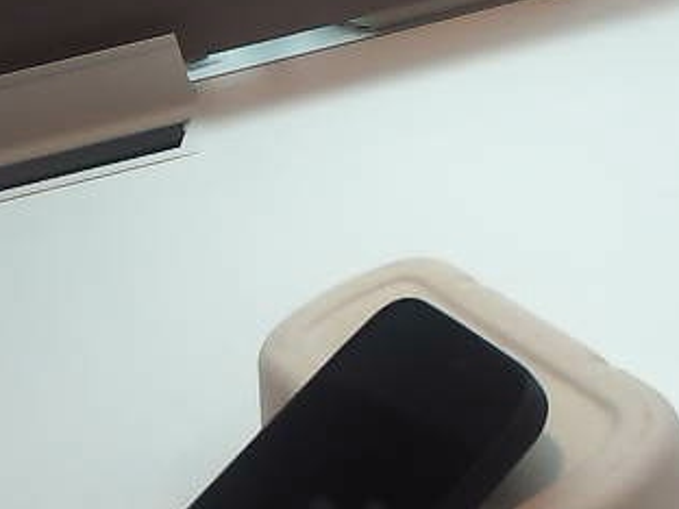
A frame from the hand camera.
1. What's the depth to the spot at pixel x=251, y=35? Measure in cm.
Approximately 80.0 cm.
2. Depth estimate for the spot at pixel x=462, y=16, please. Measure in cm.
Approximately 81.7 cm.
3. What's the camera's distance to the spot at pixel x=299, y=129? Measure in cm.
Approximately 68.2 cm.
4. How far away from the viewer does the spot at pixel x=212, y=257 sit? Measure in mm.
Approximately 547 mm.
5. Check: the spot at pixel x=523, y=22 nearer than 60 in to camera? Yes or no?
Yes.
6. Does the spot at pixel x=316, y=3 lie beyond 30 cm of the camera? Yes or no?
Yes.
